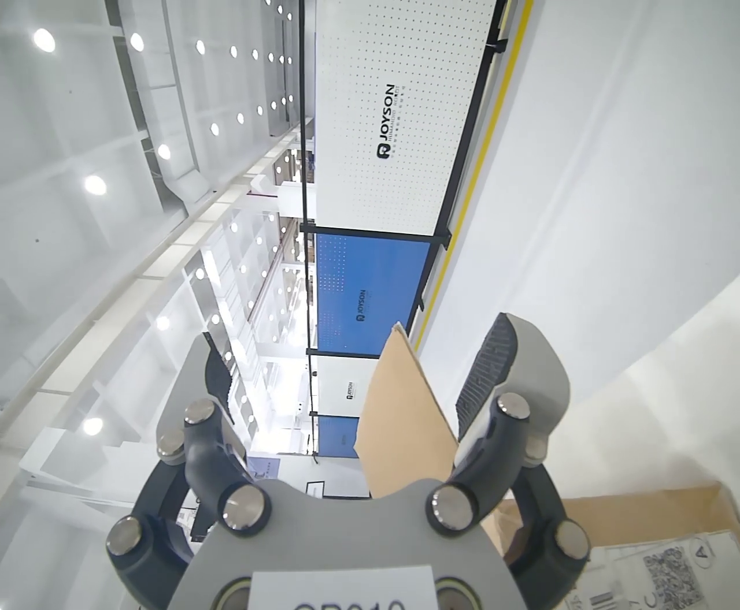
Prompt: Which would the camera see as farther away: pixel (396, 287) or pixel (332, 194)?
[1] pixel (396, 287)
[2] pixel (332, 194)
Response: 1

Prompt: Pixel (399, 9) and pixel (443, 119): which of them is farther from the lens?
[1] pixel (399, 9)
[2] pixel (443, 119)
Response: 2

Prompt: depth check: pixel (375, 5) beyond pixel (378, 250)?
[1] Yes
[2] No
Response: 2

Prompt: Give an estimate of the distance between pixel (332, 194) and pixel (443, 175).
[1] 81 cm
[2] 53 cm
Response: 1

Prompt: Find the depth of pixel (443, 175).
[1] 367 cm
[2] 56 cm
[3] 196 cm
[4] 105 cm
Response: 3

